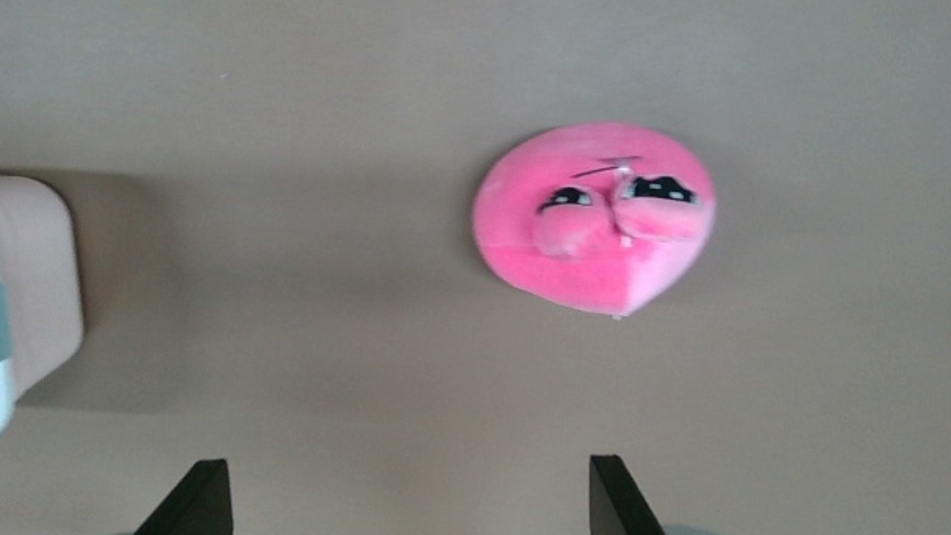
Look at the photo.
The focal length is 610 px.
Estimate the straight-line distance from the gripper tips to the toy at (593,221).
The gap is 0.250 metres.
